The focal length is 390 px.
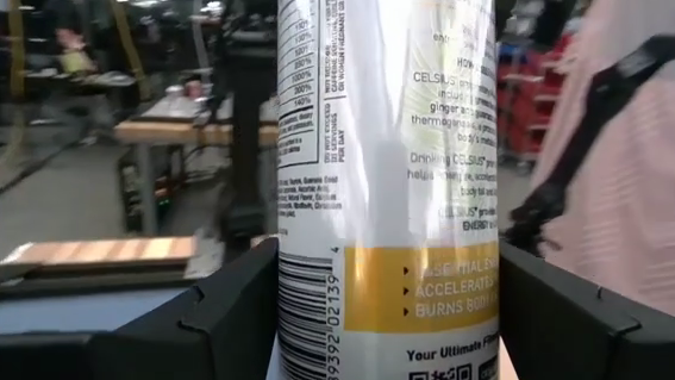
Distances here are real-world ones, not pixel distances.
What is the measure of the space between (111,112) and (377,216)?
396.1cm

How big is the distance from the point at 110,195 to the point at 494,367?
3.255 metres

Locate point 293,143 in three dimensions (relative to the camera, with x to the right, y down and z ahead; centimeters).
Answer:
(-1.0, -1.1, 8.8)

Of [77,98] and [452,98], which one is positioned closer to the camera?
[452,98]

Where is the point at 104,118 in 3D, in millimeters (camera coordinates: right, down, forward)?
(-2053, -630, 3434)

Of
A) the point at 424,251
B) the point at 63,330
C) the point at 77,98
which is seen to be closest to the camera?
the point at 424,251

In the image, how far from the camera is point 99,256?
2.459 ft

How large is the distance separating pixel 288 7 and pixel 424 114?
0.145 ft

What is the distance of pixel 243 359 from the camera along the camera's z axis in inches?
2.95

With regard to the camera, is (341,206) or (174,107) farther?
(174,107)

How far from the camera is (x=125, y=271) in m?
0.725

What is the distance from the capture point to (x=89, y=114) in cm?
341.1

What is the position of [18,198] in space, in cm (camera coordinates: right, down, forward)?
(-220.1, 5.7, 270.2)

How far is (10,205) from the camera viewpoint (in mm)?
2593

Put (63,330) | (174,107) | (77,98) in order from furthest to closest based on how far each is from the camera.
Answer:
1. (77,98)
2. (174,107)
3. (63,330)

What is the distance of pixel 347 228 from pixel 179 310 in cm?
3.3

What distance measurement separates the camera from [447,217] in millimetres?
77

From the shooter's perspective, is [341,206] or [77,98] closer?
[341,206]

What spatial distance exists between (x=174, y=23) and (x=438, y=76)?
3.876 metres

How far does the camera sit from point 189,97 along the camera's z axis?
2.179 metres

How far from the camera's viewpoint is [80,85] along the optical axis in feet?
10.486

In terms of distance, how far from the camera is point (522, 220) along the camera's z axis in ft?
2.611

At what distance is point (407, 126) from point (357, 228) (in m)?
0.023
